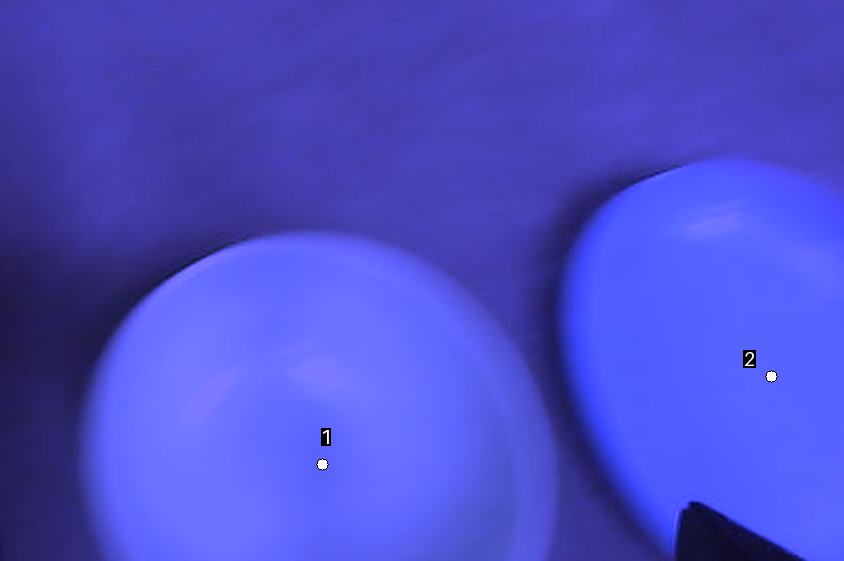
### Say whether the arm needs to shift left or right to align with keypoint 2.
Right

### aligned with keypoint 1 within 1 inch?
No

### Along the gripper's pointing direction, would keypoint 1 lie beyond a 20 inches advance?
No

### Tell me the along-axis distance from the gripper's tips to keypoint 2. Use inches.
10.2 inches

